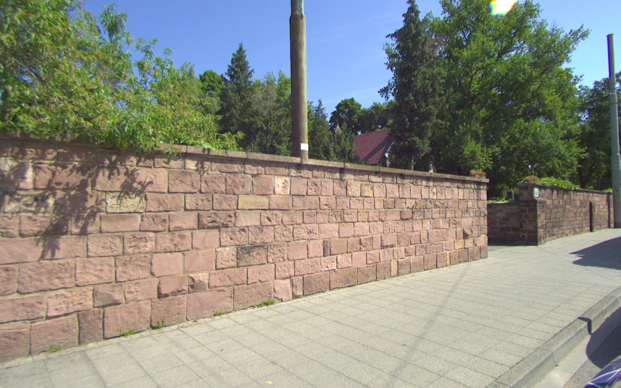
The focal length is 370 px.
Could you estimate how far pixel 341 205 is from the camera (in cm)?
587

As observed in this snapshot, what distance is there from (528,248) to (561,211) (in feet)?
13.9

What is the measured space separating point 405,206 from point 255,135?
19852 mm

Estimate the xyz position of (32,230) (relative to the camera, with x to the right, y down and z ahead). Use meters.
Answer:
(-2.48, 0.31, 3.23)

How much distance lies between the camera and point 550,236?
13.7 metres

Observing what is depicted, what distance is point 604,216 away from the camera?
1927 cm

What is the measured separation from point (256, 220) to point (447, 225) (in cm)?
494

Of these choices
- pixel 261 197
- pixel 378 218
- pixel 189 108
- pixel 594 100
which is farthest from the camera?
pixel 594 100

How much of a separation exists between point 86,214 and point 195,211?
1.11 m

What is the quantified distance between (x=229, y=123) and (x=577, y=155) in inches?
1125

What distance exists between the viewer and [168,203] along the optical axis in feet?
13.2

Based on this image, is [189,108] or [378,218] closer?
[189,108]

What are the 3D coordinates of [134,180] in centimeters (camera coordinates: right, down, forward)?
(-184, -14, 383)

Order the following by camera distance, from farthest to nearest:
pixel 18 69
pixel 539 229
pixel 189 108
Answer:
pixel 539 229 > pixel 189 108 > pixel 18 69

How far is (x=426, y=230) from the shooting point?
7.52 metres

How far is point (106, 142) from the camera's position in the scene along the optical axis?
3578 mm

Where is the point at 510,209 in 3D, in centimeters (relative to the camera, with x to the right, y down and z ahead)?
(734, 57, 1366)

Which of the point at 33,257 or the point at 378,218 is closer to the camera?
the point at 33,257

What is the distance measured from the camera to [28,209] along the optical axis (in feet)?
10.6

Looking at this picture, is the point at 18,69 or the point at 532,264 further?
the point at 532,264

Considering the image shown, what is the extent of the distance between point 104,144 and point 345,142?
86.7 feet

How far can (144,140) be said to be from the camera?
3833mm

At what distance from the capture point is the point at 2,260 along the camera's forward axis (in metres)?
3.08
